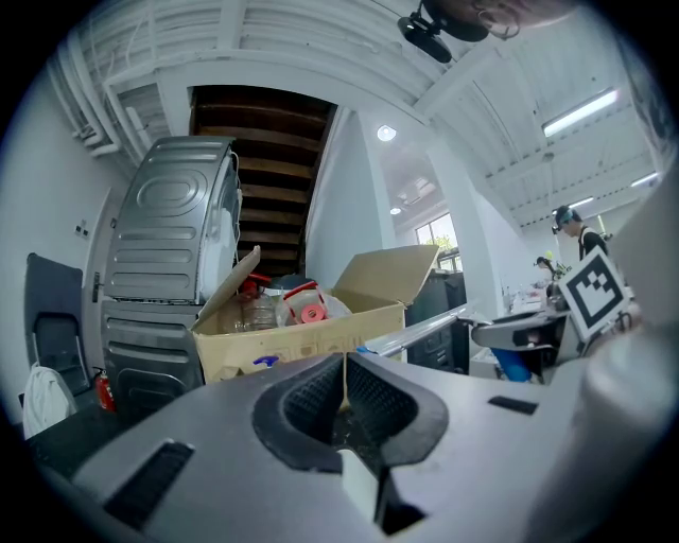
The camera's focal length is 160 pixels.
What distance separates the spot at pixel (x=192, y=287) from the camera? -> 45.8cm
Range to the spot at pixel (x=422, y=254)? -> 54.0cm
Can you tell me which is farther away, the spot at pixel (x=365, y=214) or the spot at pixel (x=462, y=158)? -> the spot at pixel (x=462, y=158)
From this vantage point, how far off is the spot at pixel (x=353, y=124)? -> 104.6cm
